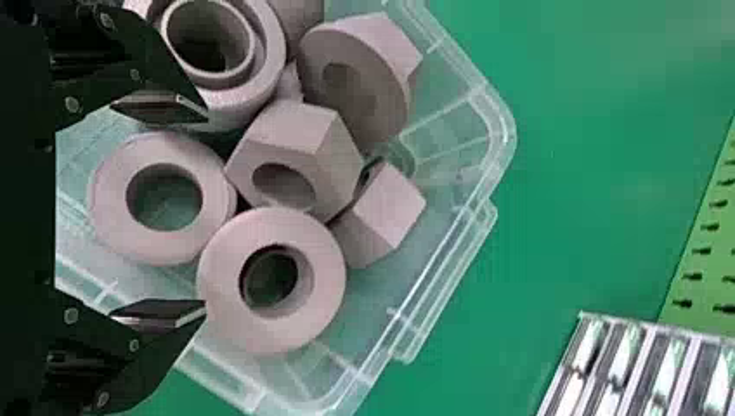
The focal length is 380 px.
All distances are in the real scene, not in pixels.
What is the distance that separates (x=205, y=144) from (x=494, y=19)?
0.417 meters

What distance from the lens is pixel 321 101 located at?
0.303m

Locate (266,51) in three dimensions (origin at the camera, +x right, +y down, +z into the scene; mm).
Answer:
(-70, -109, 254)

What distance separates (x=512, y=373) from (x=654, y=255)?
330 millimetres

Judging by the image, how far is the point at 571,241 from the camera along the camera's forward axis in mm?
513

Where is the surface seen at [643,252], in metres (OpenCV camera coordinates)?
(0.425, 0.063, 0.574)

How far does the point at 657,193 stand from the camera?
1.976 ft

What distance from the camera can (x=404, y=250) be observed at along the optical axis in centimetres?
29.7

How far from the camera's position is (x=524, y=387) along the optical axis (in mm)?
458

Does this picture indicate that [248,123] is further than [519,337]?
No

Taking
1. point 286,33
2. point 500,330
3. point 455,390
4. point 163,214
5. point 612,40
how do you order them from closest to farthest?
point 286,33, point 163,214, point 455,390, point 500,330, point 612,40

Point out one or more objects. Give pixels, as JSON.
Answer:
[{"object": "gray ring", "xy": [113, 196]}]

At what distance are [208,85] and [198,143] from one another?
2.10 inches

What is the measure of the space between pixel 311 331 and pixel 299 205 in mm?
97

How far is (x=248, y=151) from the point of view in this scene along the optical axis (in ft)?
0.849

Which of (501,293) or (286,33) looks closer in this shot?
(286,33)

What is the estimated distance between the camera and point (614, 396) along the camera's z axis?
40.1 cm

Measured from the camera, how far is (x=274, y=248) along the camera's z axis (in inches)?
10.69
